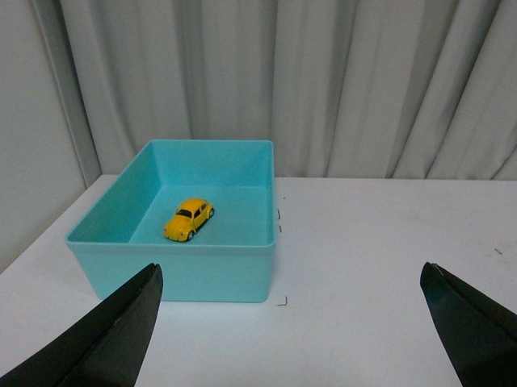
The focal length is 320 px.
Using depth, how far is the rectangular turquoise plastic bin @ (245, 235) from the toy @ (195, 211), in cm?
Roughly 8.9 centimetres in a straight line.
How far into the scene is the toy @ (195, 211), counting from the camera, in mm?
Depth: 514 millimetres.
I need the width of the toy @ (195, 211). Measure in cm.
Maybe 4.8 centimetres.
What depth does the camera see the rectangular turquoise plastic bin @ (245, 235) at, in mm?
524 millimetres from the camera.
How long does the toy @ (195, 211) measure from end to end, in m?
Looks like 0.085 metres.
